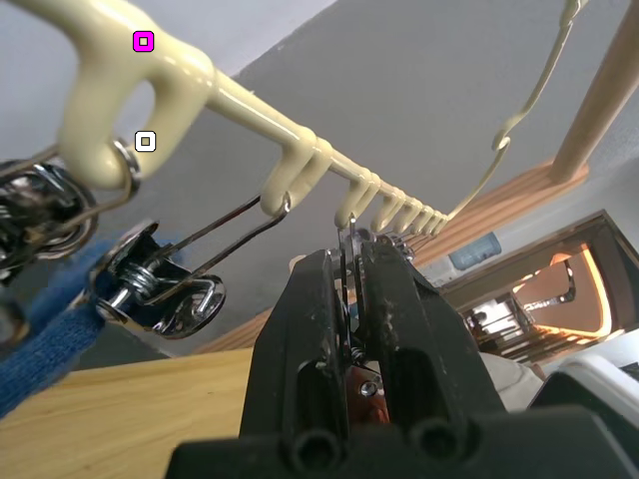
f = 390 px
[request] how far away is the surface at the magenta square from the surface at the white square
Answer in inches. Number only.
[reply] 0.7
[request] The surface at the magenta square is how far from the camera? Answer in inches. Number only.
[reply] 2.3
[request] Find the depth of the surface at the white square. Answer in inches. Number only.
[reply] 2.8
